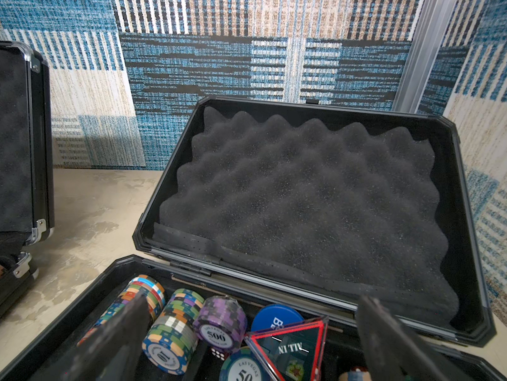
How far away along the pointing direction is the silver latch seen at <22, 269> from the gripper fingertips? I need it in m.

0.102 m.

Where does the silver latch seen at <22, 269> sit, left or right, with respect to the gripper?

Left.

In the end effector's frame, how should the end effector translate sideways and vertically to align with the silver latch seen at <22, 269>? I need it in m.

Left 0.246 m, down 0.083 m.

